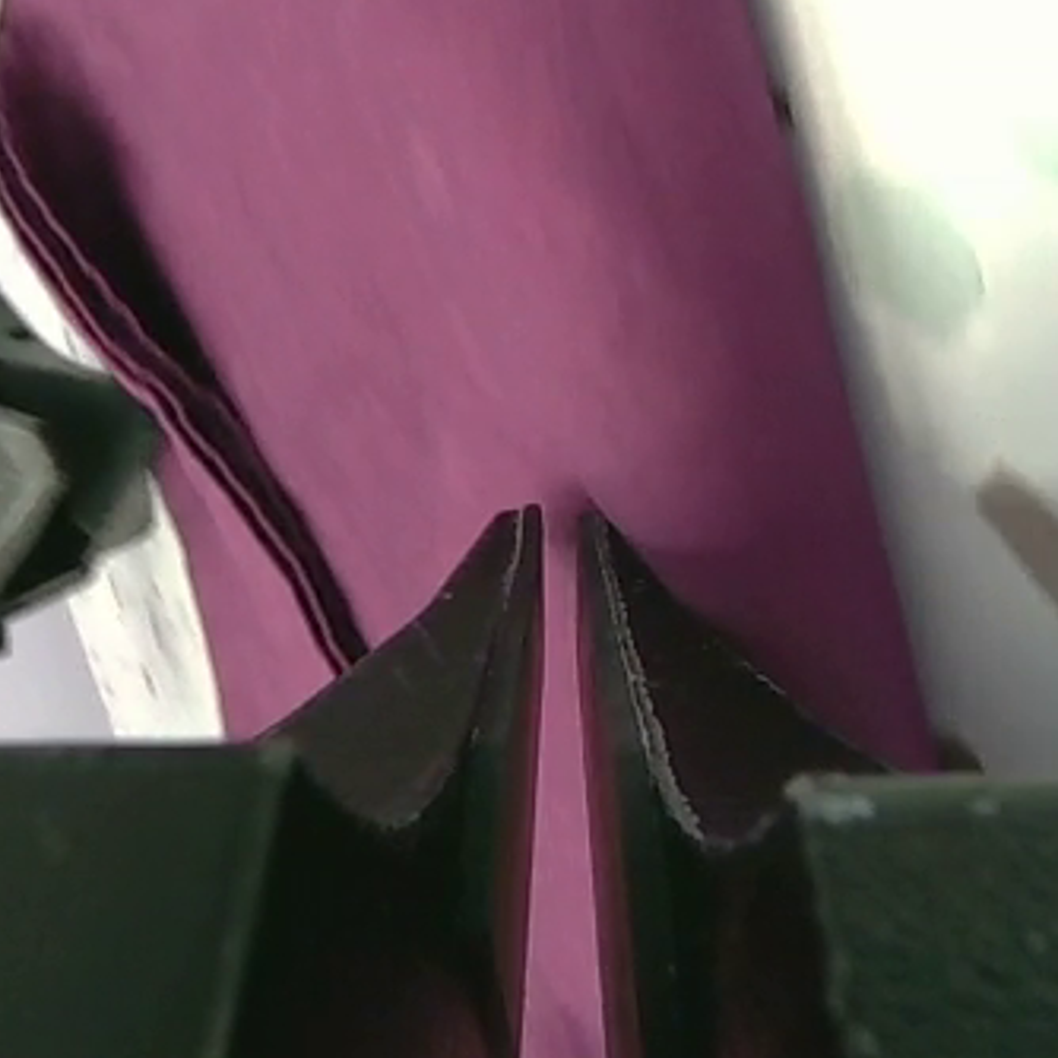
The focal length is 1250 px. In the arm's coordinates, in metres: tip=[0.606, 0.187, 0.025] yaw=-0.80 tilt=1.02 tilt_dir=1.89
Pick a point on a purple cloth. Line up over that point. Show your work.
Purple cloth: pixel (378, 102)
Where the gripper would land: (570, 535)
Error right in the picture ≈ -0.044 m
Error up in the picture ≈ 0.044 m
Picture right, in the arm's axes = (cos(yaw), sin(yaw)) = (cos(-0.80), sin(-0.80)) = (0.697, -0.717)
Picture up, in the arm's axes = (-sin(yaw), cos(yaw)) = (0.717, 0.697)
Move = error right · picture right + error up · picture up = -0.044 · (0.697, -0.717) + 0.044 · (0.717, 0.697) = (0.001, 0.062) m
Target = tip + move = (0.606, 0.187) + (0.001, 0.062) = (0.607, 0.249) m
Distance to move = √(0.001² + 0.062²) = 0.062 m
Lined up already (within 0.02 m)? 0.062 ≥ 0.02, so no
